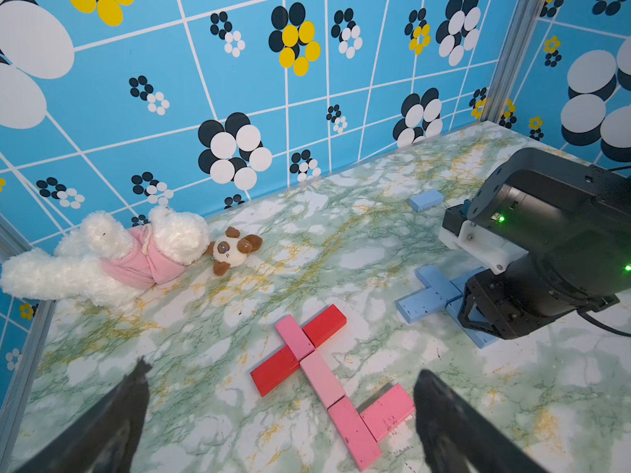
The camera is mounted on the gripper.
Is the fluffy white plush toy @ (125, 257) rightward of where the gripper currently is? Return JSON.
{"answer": false}

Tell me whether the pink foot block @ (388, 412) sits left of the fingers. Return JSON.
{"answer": false}

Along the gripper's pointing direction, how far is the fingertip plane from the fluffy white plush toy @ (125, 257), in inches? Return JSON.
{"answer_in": 11}

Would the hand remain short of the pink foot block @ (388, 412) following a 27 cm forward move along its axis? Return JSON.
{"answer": false}

